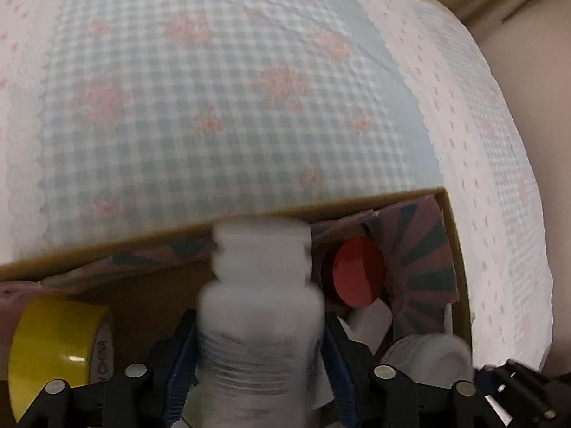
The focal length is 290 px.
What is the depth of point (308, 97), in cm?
23.9
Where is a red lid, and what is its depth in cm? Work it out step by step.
Pixel: (357, 270)
Edges: (359, 236), (359, 308)
Size in pixels = 308 - 236 = 72 px
Physical size: about 5.0 cm
Depth = focal length * physical size / size in pixels = 290 * 5.0 / 72 = 20.1 cm
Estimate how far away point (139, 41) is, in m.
0.187
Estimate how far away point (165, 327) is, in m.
0.175
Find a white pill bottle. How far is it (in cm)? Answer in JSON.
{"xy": [262, 347], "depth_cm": 8.5}
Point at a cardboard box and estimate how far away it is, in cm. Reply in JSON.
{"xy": [454, 258], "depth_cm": 15.8}
